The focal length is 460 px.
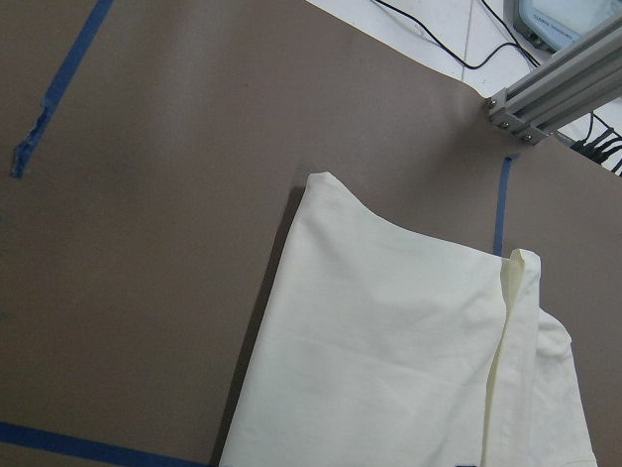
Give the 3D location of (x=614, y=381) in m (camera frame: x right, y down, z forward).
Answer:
(0.308, 0.150, 0.465)

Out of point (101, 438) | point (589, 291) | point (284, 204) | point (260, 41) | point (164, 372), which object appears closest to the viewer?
point (101, 438)

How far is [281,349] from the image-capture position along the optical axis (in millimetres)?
333

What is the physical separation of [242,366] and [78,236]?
14.0cm

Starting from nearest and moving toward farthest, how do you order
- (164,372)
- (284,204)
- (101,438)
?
1. (101,438)
2. (164,372)
3. (284,204)

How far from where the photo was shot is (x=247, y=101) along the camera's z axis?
0.38 m

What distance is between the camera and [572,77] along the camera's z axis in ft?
1.35

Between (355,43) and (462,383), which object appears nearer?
(462,383)

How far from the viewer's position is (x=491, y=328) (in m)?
0.42

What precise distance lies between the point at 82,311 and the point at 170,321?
0.05m

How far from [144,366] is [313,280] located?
5.34 inches

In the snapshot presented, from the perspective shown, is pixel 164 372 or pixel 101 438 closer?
pixel 101 438

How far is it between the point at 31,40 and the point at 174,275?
194mm

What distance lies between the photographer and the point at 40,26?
1.078 ft

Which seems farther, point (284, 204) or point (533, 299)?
point (533, 299)

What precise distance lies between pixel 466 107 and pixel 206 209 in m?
0.30

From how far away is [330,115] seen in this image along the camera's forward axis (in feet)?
1.35

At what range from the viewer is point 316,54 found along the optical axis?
0.42m

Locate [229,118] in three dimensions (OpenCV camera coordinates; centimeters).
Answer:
(-6.6, -9.2, 37.0)

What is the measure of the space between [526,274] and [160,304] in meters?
0.34

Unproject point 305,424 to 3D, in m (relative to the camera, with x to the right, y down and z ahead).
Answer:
(-0.004, 0.135, 0.324)

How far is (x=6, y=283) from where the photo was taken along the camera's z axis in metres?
0.28

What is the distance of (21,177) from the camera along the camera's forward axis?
297 mm
